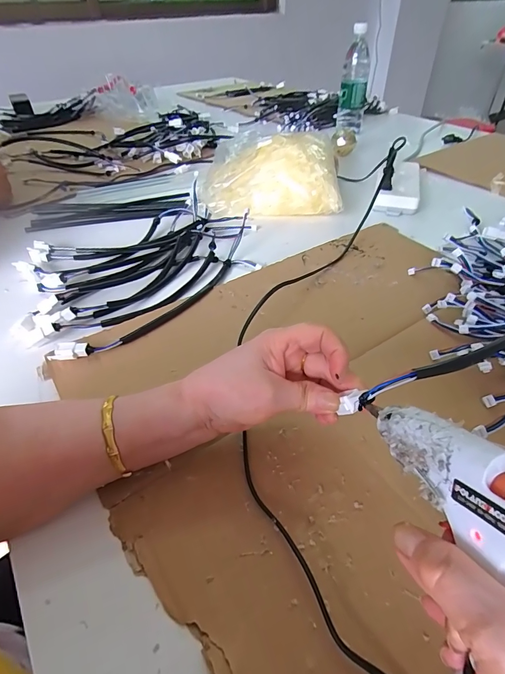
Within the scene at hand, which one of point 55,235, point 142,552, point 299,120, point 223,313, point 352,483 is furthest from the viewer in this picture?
point 299,120

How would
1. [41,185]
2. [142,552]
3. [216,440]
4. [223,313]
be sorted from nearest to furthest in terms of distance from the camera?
[142,552] → [216,440] → [223,313] → [41,185]

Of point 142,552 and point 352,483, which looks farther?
point 352,483

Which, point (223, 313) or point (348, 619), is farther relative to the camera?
point (223, 313)

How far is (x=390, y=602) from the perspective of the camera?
0.734 ft

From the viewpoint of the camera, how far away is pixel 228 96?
1443mm

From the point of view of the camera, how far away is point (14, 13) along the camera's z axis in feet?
5.220

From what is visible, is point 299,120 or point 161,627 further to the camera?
point 299,120

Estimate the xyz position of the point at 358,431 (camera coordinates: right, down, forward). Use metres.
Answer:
(0.090, 0.080, 0.314)

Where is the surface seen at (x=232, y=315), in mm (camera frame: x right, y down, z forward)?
(-24, -25, 433)

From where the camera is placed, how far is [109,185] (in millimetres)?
712

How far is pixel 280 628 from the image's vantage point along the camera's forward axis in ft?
0.706

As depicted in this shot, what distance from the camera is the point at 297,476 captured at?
283 millimetres

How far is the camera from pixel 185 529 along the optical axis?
0.253 meters

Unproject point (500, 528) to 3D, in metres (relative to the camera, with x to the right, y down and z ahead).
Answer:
(0.093, 0.072, 0.139)

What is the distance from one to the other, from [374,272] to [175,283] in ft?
0.864

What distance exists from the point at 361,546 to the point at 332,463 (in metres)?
0.060

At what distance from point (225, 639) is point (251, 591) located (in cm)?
2.8

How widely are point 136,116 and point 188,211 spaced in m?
0.793

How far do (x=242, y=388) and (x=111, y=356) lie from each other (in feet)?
0.655

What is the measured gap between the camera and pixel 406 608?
0.222 m

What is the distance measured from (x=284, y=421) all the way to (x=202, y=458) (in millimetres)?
75

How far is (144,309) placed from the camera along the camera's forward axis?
444mm
